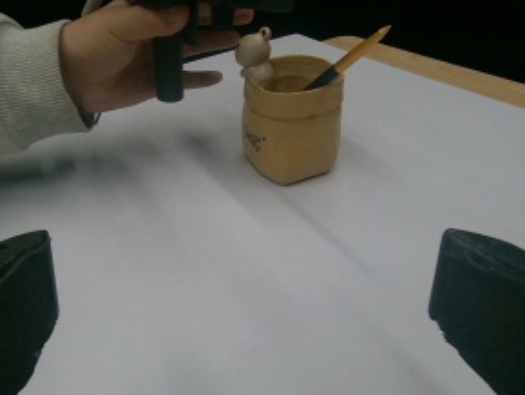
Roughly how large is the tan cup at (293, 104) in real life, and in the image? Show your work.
Real span ≈ 10.3 cm
Edges: (293, 57), (293, 182)
Span in pixels = 182 − 57 = 125 px
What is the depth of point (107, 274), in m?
0.260
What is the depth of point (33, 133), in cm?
30.9
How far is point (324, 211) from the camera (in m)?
0.286
